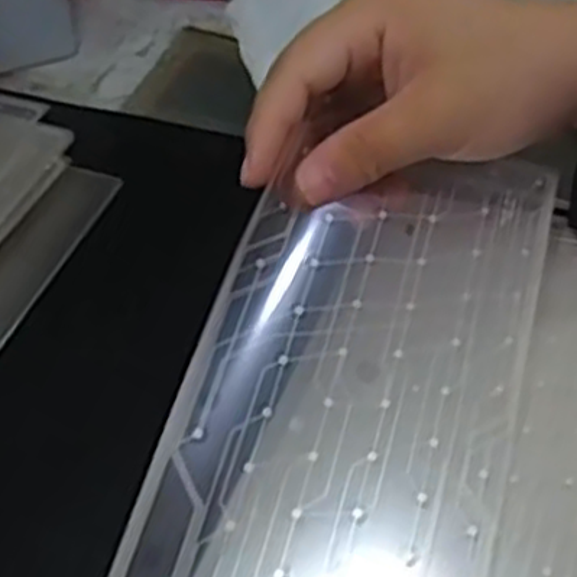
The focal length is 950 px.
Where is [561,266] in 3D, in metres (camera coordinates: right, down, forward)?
(0.104, -0.008, 0.355)

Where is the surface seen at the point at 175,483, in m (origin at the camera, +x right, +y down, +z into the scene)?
(-0.034, 0.060, 0.310)

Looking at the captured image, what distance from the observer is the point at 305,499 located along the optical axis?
31.4 centimetres

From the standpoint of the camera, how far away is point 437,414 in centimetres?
32.3

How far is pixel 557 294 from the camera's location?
0.347 metres

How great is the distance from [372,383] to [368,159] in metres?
0.079

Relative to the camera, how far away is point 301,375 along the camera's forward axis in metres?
0.330

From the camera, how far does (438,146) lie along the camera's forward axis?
0.336 metres

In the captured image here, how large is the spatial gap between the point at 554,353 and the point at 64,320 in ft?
0.676

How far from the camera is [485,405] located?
324mm

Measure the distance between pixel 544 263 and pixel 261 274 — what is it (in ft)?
0.357

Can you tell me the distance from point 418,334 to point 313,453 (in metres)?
0.056

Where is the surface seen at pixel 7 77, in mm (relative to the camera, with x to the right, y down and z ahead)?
(-148, -113, 517)

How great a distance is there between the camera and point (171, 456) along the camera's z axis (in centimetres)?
31.1

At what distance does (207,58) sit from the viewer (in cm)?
50.1

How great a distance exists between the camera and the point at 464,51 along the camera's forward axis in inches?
12.74

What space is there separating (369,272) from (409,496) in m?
0.081

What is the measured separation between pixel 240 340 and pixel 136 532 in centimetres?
6.8
